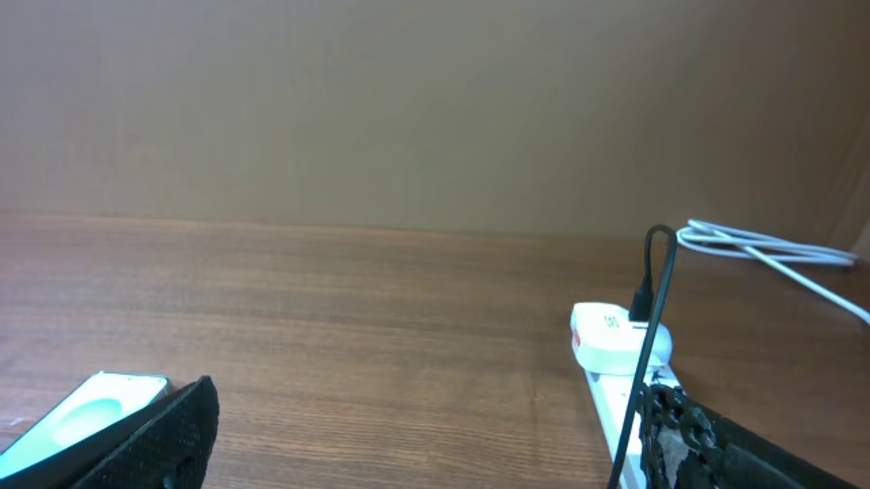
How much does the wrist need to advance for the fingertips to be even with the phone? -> Along the gripper's pointing direction, the phone lies ahead of the fingertips by 7.1 in.
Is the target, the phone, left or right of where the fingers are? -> To center on the phone, the arm must translate left.
